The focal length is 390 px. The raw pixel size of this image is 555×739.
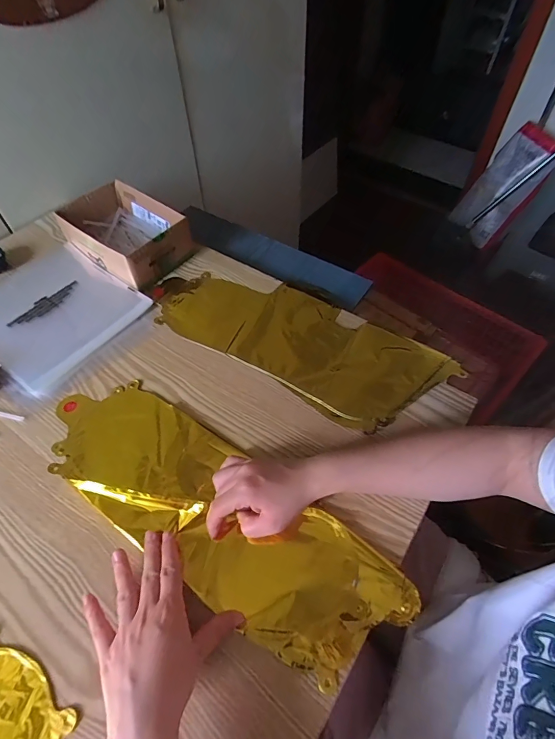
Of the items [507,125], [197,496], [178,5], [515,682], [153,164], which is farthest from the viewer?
[507,125]

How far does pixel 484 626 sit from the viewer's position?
0.377 metres

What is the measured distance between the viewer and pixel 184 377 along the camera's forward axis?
52.0 cm

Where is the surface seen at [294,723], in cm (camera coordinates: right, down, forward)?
(1.3, 28.8, 31.8)

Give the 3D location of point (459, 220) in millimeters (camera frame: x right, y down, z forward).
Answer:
(979, -803, 2103)

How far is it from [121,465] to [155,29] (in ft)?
2.772

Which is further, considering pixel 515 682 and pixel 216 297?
pixel 216 297

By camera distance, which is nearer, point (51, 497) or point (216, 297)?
point (51, 497)

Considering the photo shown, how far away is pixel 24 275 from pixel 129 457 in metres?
0.398

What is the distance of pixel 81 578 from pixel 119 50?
94.7 centimetres

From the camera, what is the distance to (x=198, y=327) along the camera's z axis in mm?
576

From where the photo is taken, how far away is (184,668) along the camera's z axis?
1.007 feet

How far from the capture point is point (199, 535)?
40.8 cm

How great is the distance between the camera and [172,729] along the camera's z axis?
0.274m

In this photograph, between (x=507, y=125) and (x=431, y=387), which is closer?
(x=431, y=387)

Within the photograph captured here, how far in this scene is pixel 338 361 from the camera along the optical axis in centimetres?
53.3

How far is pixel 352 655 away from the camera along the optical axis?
34.1cm

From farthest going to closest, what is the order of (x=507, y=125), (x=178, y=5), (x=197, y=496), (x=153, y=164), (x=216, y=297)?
(x=507, y=125), (x=153, y=164), (x=178, y=5), (x=216, y=297), (x=197, y=496)

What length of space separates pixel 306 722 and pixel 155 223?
67.7cm

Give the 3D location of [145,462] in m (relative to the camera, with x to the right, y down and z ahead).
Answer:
(-0.151, 0.106, 0.448)

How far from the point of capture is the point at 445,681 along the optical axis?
0.388m

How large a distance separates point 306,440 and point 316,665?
21.5cm
